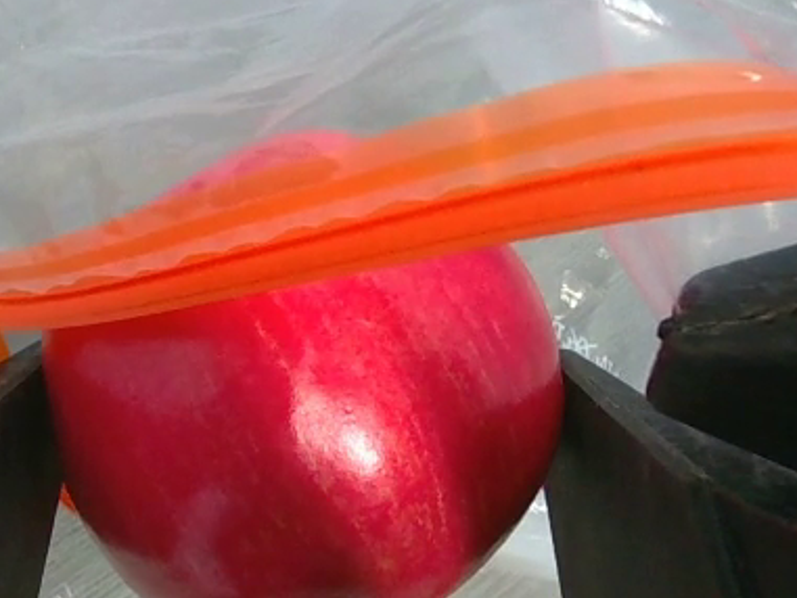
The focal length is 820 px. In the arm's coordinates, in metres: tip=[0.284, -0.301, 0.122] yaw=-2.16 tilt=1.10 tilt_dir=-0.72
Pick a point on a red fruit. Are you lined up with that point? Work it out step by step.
Red fruit: pixel (310, 435)
Spot straight below the gripper: (298, 364)
Offset right in the picture ≈ -0.011 m
Offset up in the picture ≈ -0.013 m
Picture right, in the arm's axes = (cos(yaw), sin(yaw)) = (cos(-2.16), sin(-2.16)) = (-0.556, -0.831)
Picture up, in the arm's axes = (-sin(yaw), cos(yaw)) = (0.831, -0.556)
Move = offset right × picture right + offset up × picture up = -0.011 × (-0.556, -0.831) + (-0.013) × (0.831, -0.556) = (-0.005, 0.016) m
New position = tip + move = (0.284, -0.301) + (-0.005, 0.016) = (0.279, -0.285) m
Length of the move = √((-0.005)² + 0.016²) = 0.017 m
Lined up (within 0.02 m)? 0.017 < 0.02, so yes
